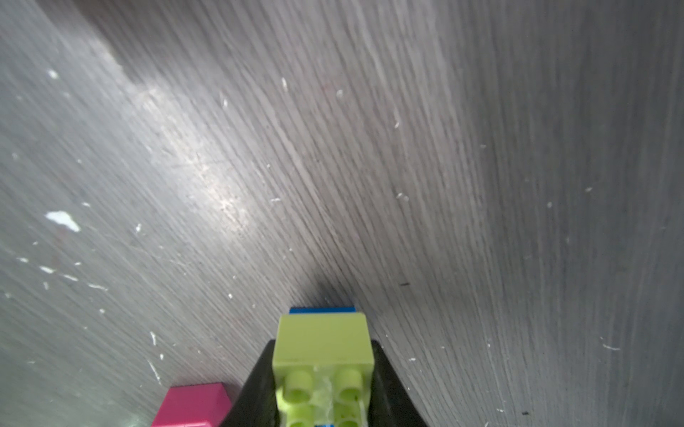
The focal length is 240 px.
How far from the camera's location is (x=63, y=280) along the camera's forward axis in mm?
104

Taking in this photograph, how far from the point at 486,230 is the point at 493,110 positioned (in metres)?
0.044

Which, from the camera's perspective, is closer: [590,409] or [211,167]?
[211,167]

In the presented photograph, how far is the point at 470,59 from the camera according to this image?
72 mm

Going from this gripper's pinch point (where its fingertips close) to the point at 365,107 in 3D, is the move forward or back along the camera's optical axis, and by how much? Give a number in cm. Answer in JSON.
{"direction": "back", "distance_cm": 1.8}

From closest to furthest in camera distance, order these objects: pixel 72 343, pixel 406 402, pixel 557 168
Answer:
pixel 406 402 → pixel 557 168 → pixel 72 343

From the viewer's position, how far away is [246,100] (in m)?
0.075

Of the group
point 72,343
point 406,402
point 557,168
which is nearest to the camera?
point 406,402

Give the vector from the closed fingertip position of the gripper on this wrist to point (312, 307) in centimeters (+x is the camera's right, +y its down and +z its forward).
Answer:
(-0.9, -1.0, 1.9)

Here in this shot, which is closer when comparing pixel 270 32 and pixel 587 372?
pixel 270 32

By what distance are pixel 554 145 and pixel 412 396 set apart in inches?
5.74

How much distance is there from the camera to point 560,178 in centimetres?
8.9

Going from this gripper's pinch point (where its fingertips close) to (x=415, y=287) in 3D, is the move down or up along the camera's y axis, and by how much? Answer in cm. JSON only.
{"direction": "up", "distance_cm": 2.0}

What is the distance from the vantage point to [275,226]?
0.312 ft

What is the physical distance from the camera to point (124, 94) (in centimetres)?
7.4

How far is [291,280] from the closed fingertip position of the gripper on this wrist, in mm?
32

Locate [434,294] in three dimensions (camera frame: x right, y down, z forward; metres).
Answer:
(0.050, 0.035, 0.113)

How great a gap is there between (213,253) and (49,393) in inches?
5.75

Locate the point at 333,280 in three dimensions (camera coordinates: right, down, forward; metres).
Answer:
(0.002, 0.027, 0.108)

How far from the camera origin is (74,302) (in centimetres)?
11.0

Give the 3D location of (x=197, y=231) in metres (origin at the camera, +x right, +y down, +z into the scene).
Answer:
(-0.052, 0.006, 0.095)

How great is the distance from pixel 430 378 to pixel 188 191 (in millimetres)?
158

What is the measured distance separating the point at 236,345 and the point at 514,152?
147 millimetres

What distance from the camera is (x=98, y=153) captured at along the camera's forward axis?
8.2 centimetres

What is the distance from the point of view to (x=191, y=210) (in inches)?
3.59

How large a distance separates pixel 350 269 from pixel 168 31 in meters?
0.097
